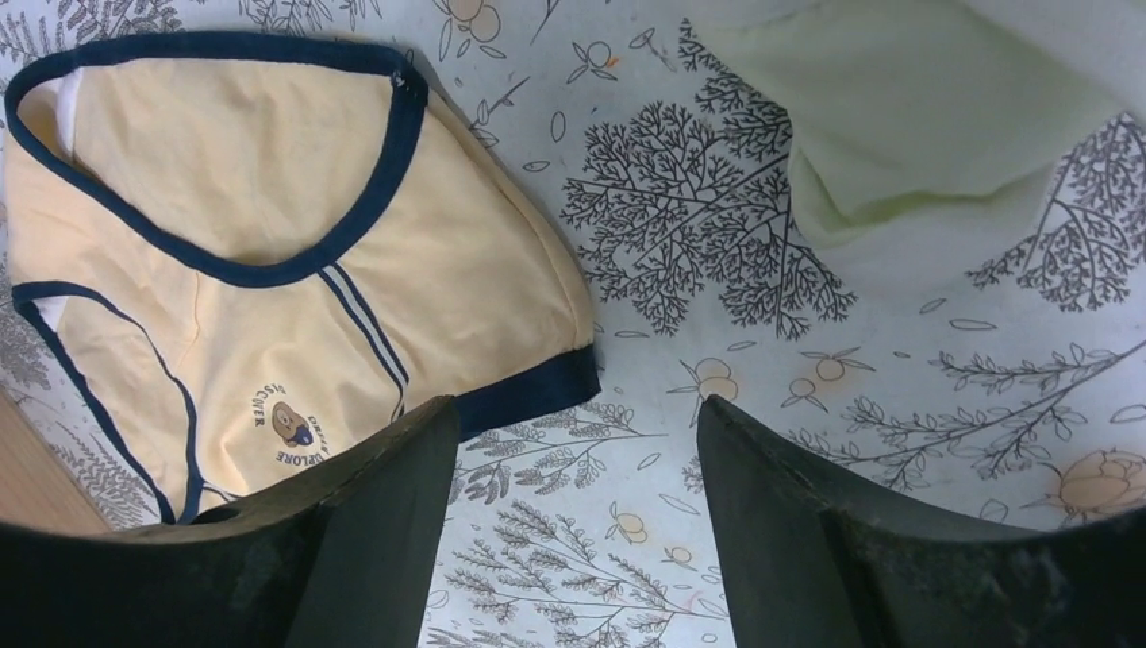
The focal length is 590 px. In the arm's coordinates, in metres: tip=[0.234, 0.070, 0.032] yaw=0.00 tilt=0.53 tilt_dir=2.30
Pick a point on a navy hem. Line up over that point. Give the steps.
Navy hem: pixel (554, 385)
Going straight down, the gripper lands at: (611, 351)
Error right in the image ≈ -0.015 m
Error up in the image ≈ -0.011 m
Image right, in the arm's axes = (cos(yaw), sin(yaw)) = (cos(0.00), sin(0.00)) = (1.000, 0.000)
Image up, in the arm's axes = (-sin(yaw), cos(yaw)) = (0.000, 1.000)
Move = error right · image right + error up · image up = -0.015 · (1.000, 0.000) + (-0.011) · (0.000, 1.000) = (-0.015, -0.011) m
New position = tip + move = (0.234, 0.070) + (-0.015, -0.011) = (0.219, 0.059) m
Distance to move = √((-0.015)² + (-0.011)²) = 0.019 m
Lined up before moving (within 0.02 m)? 0.019 < 0.02, so yes
